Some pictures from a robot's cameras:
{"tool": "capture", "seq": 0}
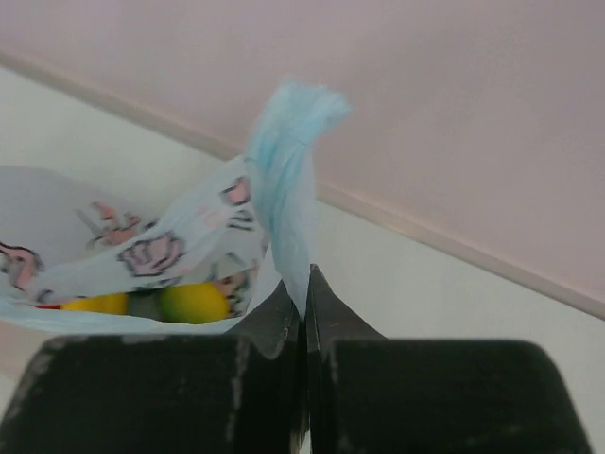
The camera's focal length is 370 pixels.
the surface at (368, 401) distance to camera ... 3 cm.
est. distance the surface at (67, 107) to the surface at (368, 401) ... 61 cm.
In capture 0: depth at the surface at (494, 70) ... 31 cm.
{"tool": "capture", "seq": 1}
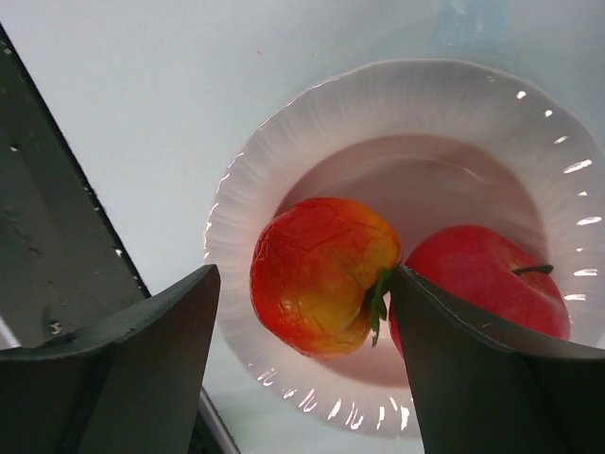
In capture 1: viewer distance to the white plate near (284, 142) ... 18 cm.
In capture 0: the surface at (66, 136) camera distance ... 48 cm.
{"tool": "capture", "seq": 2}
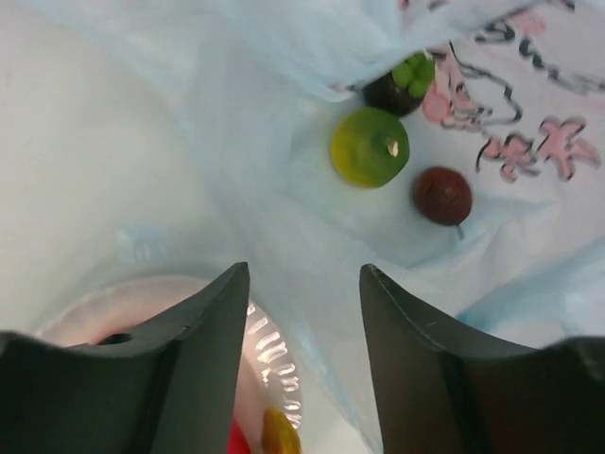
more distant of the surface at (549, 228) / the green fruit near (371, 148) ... The surface at (549, 228).
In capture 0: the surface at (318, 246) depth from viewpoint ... 48 cm.
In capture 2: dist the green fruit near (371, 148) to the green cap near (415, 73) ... 9 cm.
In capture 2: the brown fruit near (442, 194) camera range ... 38 cm.
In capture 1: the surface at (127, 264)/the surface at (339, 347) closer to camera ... The surface at (339, 347).
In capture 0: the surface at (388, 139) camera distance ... 42 cm.
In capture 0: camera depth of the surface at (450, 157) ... 41 cm.
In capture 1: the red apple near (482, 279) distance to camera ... 15 cm.
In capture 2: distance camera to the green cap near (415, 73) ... 36 cm.
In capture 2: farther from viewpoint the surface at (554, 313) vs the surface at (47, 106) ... The surface at (554, 313).
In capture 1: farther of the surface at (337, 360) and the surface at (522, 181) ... The surface at (337, 360).
